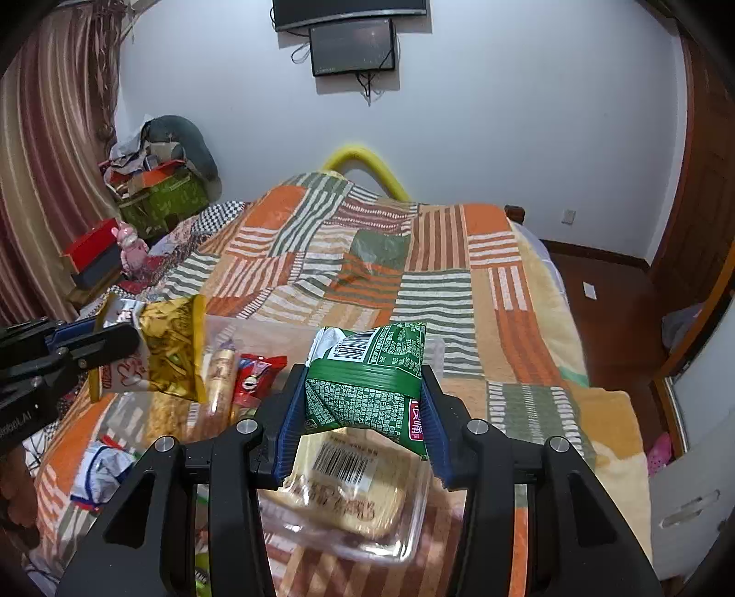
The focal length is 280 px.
camera-to-green snack packet located at [368, 381] distance: 100 mm
the wrapped pale bread pack located at [340, 492] z distance from camera: 126 mm
camera range to the red packet located at [253, 377]: 243 mm
the wrapped pale bread pack located at [340, 492] distance from the red packet located at [253, 377]: 149 mm
range to the tan stick snack located at [221, 377]: 224 mm
measured depth of the pink toy located at [131, 244]: 809 mm
range to the patchwork blanket located at [414, 257]: 540 mm
the spot at [196, 423]/the spot at [153, 287] farther from lens: the spot at [153, 287]
